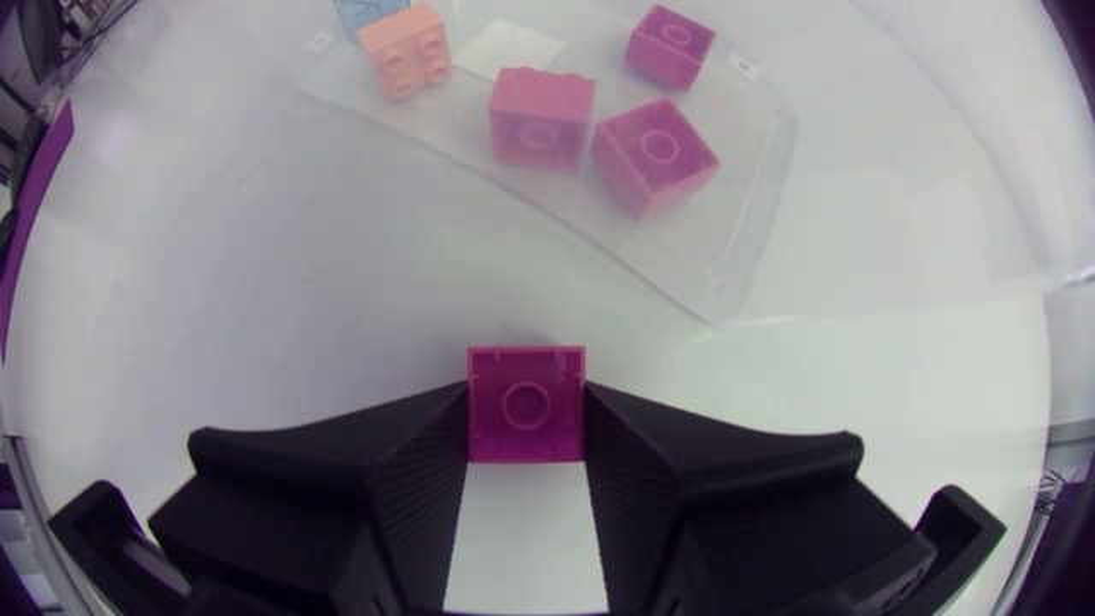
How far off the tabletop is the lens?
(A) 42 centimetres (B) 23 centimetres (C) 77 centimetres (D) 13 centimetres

D

